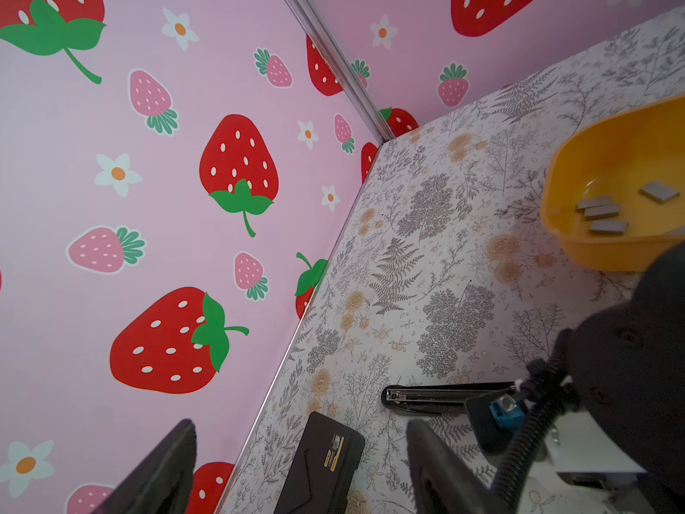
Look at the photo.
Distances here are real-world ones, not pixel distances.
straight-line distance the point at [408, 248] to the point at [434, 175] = 0.170 m.
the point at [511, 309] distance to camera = 0.368 m.
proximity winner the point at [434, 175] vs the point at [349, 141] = The point at [434, 175].
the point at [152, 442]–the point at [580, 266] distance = 0.627 m.
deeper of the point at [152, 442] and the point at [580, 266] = The point at [152, 442].
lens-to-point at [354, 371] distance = 0.449 m.
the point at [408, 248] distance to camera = 0.533 m.
